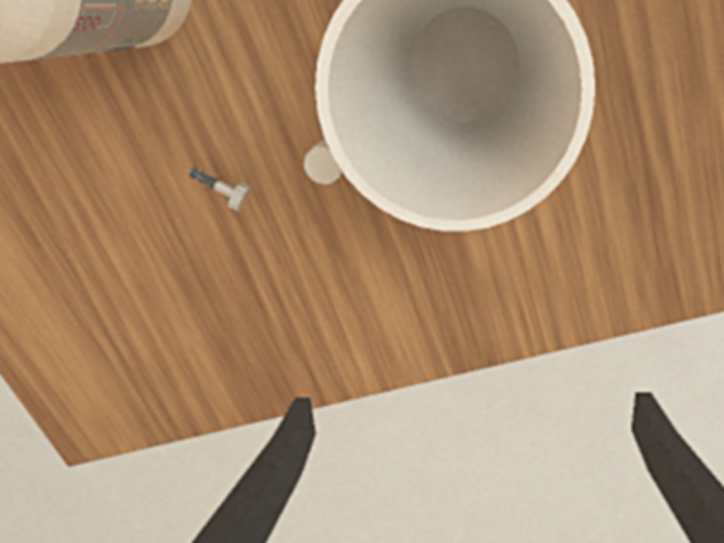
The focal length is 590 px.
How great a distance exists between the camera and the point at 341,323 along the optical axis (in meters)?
0.287

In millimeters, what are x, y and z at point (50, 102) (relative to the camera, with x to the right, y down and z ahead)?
(-129, -71, 269)

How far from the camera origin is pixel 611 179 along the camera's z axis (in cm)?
23.3

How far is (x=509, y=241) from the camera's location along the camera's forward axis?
0.253 metres

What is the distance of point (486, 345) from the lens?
0.277 m

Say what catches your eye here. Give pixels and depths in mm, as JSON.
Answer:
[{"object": "cap", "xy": [321, 164], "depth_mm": 237}, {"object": "cup", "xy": [455, 86], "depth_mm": 228}, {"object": "bolt", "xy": [223, 188], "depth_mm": 260}]

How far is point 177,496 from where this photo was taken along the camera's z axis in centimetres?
142.8

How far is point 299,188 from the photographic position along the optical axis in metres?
0.263

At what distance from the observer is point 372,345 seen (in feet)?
0.948

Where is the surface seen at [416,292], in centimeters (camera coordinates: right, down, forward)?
(2.6, 1.0, 27.3)

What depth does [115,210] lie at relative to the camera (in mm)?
284
